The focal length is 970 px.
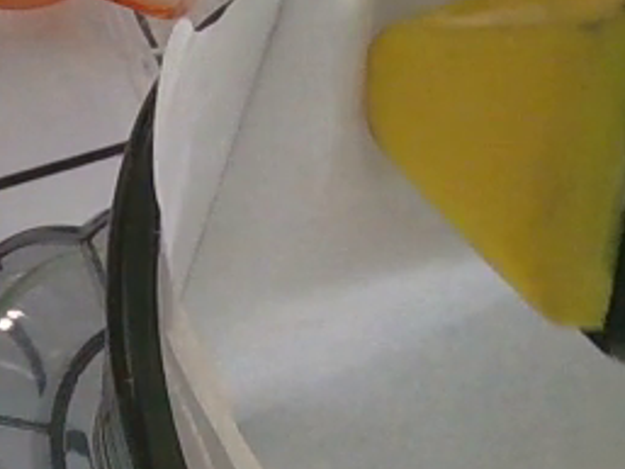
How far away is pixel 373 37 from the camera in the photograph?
0.118 m

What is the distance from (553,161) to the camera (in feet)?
0.326

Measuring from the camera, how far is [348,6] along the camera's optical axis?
11.5 cm

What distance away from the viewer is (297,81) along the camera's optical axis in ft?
0.387

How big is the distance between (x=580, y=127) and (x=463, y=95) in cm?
1.6

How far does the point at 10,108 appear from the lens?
305 millimetres

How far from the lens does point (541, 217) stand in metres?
0.103

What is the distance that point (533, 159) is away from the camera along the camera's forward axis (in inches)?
4.00

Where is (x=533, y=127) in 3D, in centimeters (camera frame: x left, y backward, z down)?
(-2.1, -10.0, -1.0)

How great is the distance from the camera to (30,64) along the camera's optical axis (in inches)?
12.46

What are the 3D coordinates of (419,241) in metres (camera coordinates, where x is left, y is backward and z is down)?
(-0.014, -0.135, 0.001)

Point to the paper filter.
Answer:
(426, 399)
